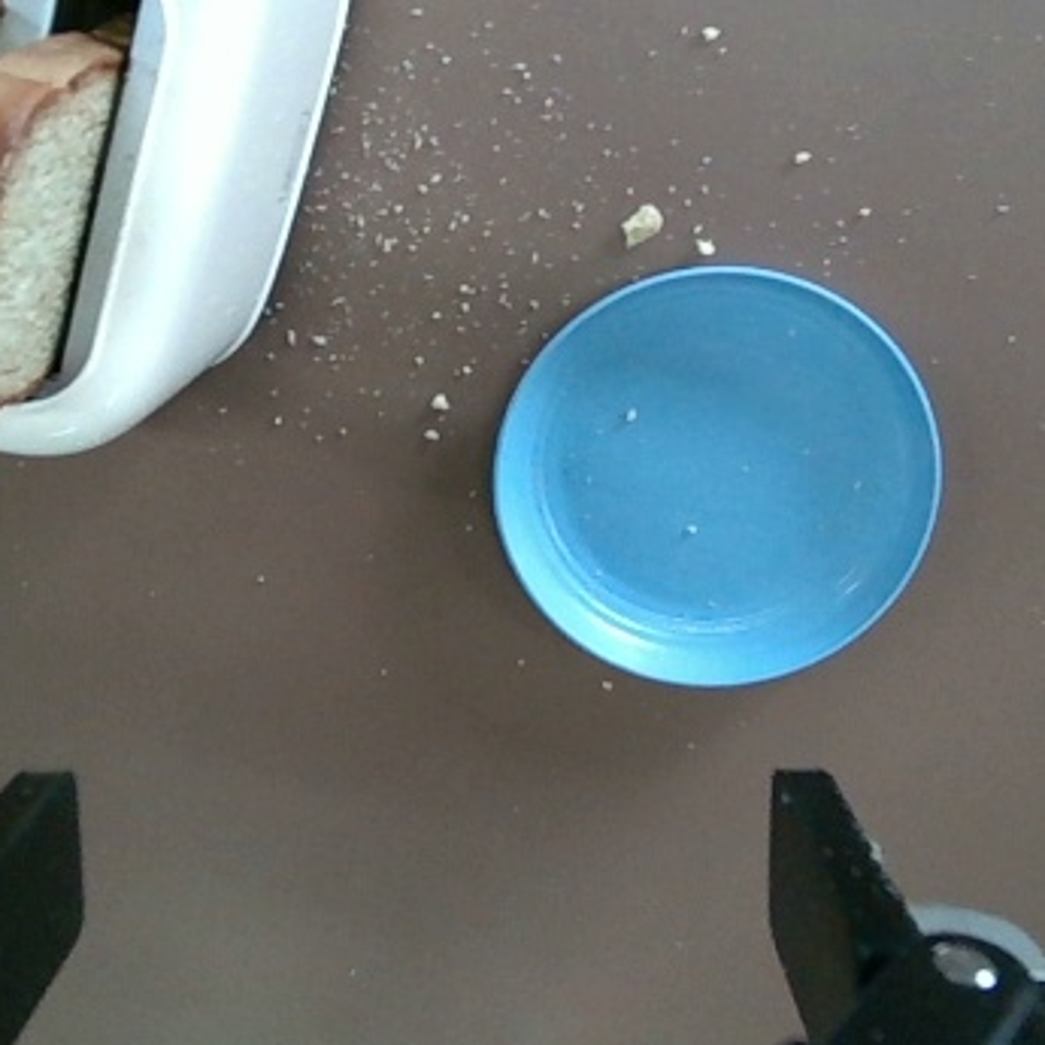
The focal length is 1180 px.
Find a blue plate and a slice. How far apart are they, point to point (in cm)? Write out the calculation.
Blue plate: pixel (719, 461), depth ≈ 53.6 cm
Slice: pixel (19, 149), depth ≈ 29.5 cm
Gap across the image ≈ 24.2 cm
Depth gap = 53.6 − 29.5 = 24.1 cm
Straight-line distance = √(gap across the image² + depth gap²) = √(24.2² + 24.1²) = 34.2 cm
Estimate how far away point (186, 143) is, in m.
0.36
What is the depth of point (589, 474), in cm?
53.9
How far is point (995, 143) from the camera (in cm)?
50.3
